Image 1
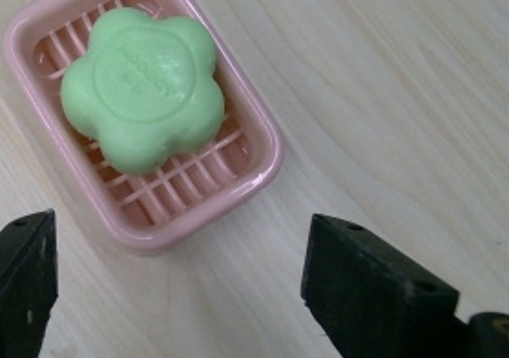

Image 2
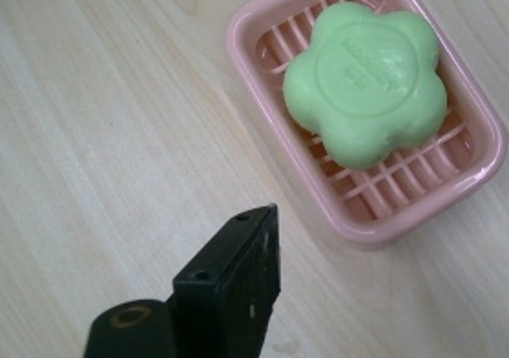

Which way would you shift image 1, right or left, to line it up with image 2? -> Right.
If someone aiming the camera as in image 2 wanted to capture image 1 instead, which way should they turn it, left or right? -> Right.
